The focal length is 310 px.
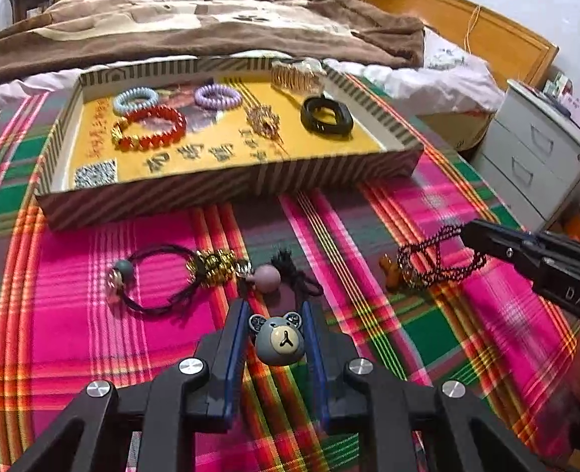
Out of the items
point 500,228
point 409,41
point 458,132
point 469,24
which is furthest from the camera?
point 469,24

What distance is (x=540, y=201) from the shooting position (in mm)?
781

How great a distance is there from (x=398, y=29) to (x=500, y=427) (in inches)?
56.14

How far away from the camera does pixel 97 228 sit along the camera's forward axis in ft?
0.594

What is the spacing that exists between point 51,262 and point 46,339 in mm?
54

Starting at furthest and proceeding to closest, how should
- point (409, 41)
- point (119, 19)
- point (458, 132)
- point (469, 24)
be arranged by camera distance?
point (469, 24) > point (409, 41) > point (458, 132) > point (119, 19)

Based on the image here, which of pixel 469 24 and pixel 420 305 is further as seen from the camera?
pixel 469 24

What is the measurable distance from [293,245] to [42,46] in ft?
2.679

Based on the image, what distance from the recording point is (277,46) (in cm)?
69.5

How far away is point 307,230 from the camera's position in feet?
0.714

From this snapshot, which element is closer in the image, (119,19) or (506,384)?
(506,384)

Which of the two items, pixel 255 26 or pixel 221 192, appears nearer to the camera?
pixel 221 192

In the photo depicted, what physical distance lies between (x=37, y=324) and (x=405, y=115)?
0.477m

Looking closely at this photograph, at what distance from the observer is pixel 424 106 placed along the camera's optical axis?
2.605 ft

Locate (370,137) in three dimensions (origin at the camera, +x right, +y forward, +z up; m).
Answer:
(0.091, 0.326, 0.109)

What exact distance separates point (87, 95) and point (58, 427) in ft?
1.227

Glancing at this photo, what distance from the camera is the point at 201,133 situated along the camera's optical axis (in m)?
0.265

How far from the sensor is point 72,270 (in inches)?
6.17

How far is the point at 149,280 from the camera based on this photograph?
16.6 centimetres

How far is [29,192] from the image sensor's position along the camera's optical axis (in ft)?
0.609

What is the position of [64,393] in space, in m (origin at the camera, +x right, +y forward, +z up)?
(-0.113, 0.110, -0.081)

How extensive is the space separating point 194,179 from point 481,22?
5.584 feet

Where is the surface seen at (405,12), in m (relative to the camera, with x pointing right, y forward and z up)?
(0.746, 1.471, 1.392)
